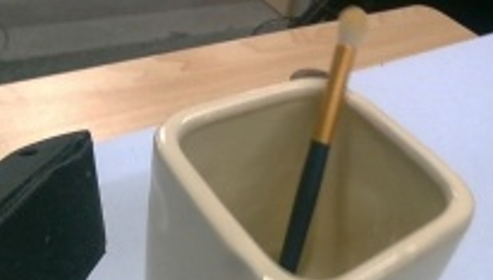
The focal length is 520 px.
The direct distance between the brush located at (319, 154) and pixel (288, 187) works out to four centimetres.
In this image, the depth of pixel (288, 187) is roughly twenty-one centimetres.
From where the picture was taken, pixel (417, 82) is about forty-two centimetres away.
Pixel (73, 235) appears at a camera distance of nine centimetres.
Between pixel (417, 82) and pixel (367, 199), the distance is twenty-five centimetres.
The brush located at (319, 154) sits eighteen centimetres from the camera.
